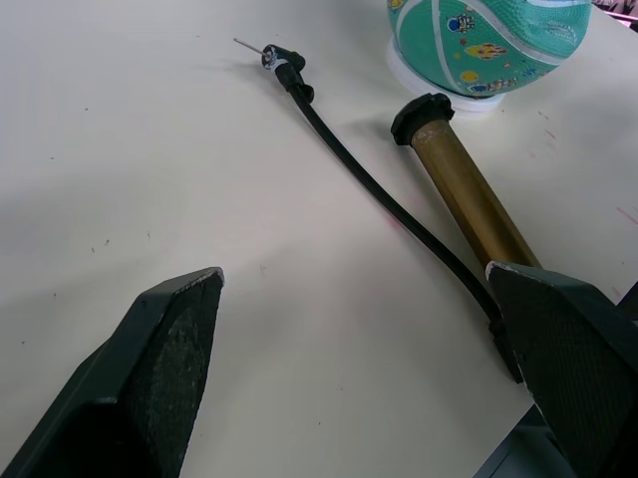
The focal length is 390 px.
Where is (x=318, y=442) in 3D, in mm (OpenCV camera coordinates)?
(0, 75, 144)

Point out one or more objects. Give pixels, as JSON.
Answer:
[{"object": "needle", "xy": [250, 47]}]

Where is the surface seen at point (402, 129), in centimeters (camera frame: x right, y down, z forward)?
(5.4, -7.0, 25.5)

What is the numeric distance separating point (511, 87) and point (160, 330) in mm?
323

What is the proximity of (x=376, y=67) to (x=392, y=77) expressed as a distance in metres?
0.01

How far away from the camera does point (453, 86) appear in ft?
1.00

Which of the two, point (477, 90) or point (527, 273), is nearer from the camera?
point (527, 273)

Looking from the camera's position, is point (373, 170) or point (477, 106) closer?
point (373, 170)

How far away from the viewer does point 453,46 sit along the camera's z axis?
0.881 feet

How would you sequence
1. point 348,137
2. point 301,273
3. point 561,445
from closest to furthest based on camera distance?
point 561,445, point 301,273, point 348,137

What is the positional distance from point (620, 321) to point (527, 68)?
270 millimetres

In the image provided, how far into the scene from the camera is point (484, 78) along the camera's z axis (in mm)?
288

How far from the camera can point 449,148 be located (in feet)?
0.79

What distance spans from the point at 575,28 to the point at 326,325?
0.29 meters

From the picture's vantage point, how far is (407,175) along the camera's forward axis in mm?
254

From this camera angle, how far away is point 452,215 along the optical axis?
246mm

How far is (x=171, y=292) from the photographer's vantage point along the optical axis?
0.242ft

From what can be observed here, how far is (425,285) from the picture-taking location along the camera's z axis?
209mm
